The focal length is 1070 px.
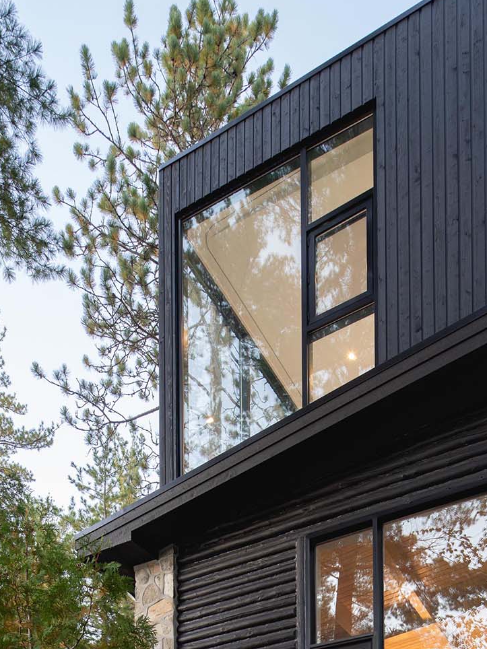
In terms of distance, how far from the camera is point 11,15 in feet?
21.7

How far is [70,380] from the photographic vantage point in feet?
58.8

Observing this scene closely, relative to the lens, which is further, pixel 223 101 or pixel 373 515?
pixel 223 101

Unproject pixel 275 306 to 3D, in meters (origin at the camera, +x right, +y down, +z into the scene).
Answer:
(0.28, -0.15, 9.14)

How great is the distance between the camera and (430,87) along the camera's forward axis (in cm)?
821

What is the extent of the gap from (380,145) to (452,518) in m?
3.09

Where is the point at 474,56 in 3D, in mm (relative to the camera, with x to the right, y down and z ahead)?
(1701, -1968, 7936)

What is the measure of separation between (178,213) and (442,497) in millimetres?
4440

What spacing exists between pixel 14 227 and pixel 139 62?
11.3 meters

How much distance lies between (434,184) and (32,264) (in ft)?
9.79

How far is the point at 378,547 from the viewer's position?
742 centimetres

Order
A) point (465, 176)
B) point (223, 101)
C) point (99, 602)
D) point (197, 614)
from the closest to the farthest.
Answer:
point (99, 602), point (465, 176), point (197, 614), point (223, 101)

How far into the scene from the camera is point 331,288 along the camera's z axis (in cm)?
868

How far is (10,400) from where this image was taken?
20.8m

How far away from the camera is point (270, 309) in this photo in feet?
30.2

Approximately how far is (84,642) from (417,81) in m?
4.85

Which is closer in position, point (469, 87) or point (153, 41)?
point (469, 87)

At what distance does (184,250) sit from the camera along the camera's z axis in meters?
10.3

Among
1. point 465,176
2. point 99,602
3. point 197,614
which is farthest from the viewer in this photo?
point 197,614

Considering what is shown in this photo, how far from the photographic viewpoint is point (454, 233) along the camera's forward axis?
25.2ft

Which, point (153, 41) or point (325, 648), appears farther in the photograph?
point (153, 41)

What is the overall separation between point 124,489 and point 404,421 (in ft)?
38.4

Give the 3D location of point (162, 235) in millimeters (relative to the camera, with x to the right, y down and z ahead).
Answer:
(-790, -871, 10518)
